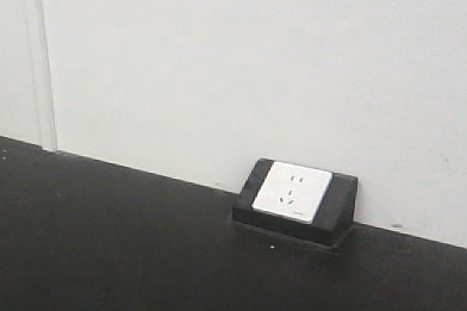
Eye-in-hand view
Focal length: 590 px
### The wall socket located at <291, 193> — how wide is it in reality?
Options: 5.1 cm | 8.5 cm | 3.1 cm
8.5 cm

### how far away is the wall socket located at <291, 193> from the camera in this shot
Options: 81.1 cm | 45.0 cm
81.1 cm

